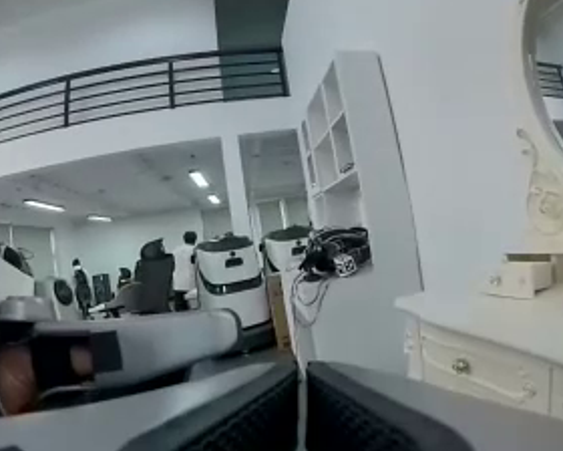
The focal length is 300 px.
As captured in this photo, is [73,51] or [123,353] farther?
[73,51]

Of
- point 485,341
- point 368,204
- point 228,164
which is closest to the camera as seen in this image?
point 485,341

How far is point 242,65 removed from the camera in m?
3.796

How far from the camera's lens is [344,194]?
1.967 metres

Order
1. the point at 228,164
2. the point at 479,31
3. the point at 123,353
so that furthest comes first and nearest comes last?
1. the point at 228,164
2. the point at 479,31
3. the point at 123,353

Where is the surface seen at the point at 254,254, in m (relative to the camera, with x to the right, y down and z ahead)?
(-0.251, 0.270, 2.796)

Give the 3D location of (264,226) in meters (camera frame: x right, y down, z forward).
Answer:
(-0.266, 0.019, 4.696)

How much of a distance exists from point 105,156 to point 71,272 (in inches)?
121.25

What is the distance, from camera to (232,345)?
0.534ft

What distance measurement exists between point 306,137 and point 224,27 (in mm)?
2938

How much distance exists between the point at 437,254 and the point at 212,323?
1335 millimetres

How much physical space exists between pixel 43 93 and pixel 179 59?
2.040 m

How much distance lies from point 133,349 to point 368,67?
66.62 inches

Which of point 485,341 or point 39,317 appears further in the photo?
point 485,341

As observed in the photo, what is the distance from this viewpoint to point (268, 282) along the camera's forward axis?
270.8 centimetres

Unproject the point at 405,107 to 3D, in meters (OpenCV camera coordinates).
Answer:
(0.592, -0.569, 1.334)

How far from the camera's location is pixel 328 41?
7.114 feet

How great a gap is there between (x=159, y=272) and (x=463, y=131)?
2387 millimetres

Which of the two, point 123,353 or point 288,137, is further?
point 288,137

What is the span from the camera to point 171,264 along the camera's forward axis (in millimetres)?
2496

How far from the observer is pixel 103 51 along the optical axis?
12.167ft

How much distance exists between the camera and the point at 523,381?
1.269 feet

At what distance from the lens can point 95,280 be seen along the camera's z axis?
5.275 m
